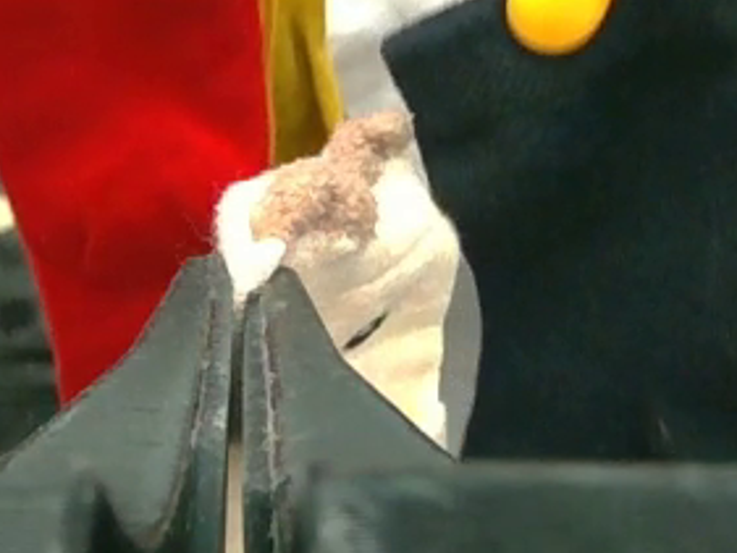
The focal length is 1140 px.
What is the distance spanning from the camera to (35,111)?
253 millimetres

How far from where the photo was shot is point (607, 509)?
3.6 centimetres

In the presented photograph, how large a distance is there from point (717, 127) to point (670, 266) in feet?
0.076

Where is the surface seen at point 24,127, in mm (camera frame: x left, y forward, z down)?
(80, 254, -35)

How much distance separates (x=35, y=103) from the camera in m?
0.252

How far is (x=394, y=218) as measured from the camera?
162 mm

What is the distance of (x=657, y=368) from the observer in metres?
0.190

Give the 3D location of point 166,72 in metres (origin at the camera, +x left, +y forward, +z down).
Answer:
(0.048, 0.265, -0.049)

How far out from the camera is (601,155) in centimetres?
18.2

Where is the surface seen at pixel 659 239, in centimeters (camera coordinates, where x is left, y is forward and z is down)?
(-4.5, 18.3, -0.6)

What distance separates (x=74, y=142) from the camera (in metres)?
0.259

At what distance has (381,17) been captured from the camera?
1.419ft

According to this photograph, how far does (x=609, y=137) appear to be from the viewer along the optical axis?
0.592 ft
